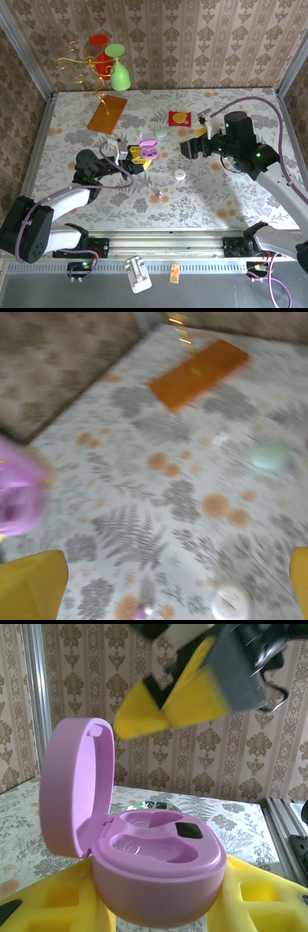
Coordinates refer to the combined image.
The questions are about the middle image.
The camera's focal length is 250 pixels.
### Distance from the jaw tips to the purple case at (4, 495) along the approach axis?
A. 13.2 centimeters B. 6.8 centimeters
B

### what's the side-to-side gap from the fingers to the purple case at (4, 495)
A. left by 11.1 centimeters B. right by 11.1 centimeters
A

